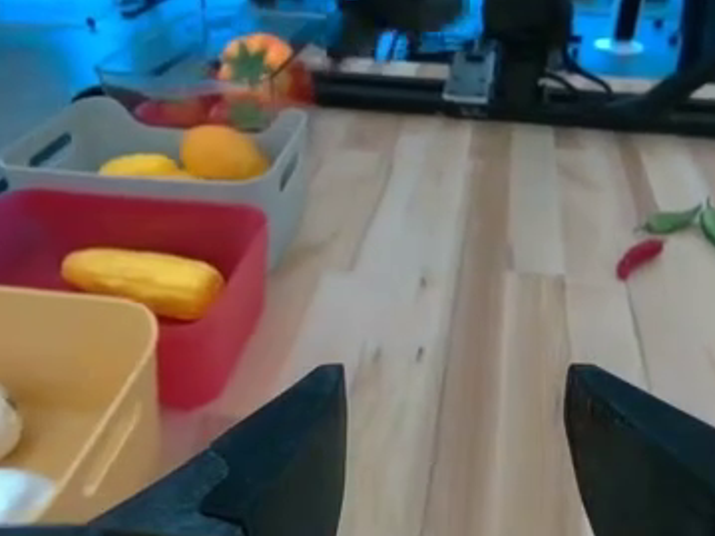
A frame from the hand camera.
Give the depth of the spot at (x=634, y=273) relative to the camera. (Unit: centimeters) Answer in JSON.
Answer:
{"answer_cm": 47}
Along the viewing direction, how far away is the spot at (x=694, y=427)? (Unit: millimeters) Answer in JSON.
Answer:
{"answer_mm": 77}
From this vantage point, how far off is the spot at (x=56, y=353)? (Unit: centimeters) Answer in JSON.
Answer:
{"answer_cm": 34}
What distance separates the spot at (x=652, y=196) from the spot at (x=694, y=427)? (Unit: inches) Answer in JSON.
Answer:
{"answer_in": 22}
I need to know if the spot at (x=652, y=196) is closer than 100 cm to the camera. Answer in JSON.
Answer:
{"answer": true}
